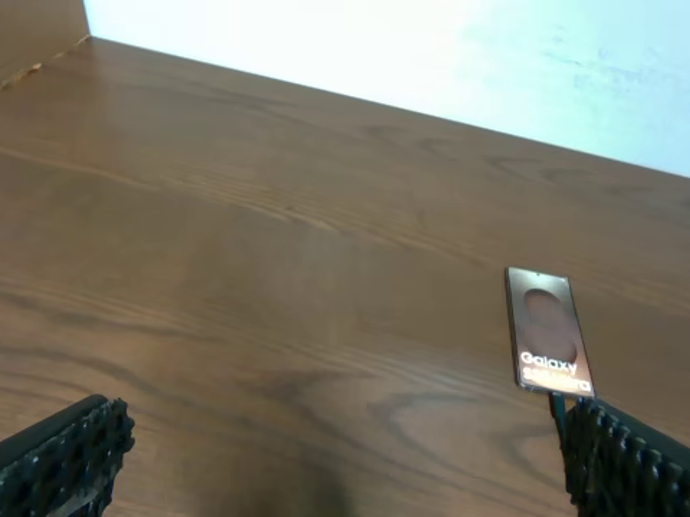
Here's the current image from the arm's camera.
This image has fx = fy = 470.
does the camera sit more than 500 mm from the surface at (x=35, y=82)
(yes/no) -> yes
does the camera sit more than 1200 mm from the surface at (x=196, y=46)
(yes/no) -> no
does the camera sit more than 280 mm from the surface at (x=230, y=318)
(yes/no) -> yes
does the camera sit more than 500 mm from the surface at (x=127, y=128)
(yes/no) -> yes
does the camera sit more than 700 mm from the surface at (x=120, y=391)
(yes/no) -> no
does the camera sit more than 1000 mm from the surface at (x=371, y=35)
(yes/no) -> no
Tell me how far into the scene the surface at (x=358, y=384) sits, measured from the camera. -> about 425 mm
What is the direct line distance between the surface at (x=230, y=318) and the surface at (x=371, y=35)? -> about 517 mm
